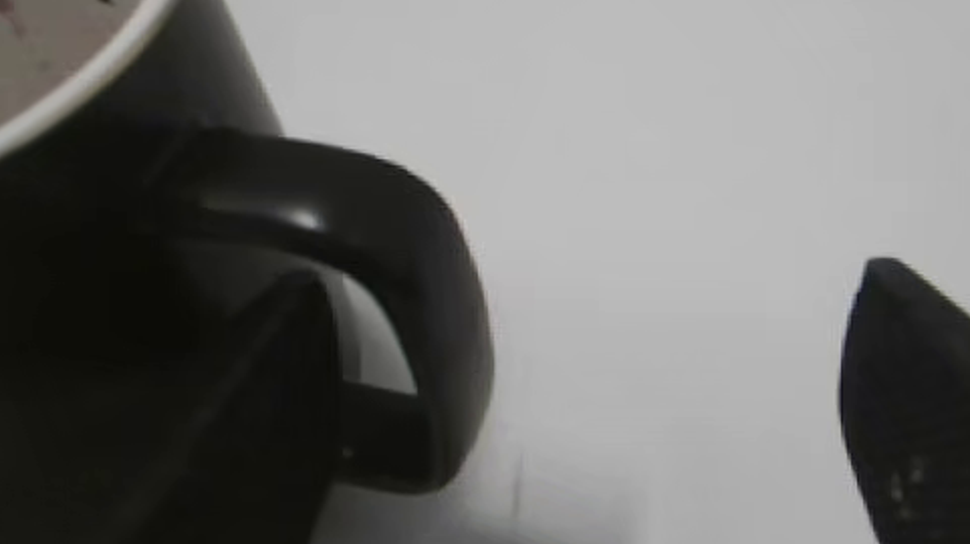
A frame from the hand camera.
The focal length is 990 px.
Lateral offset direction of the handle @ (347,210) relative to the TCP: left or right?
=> Left
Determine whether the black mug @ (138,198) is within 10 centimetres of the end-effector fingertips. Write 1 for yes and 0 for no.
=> 1
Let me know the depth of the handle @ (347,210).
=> Around 10.4 centimetres
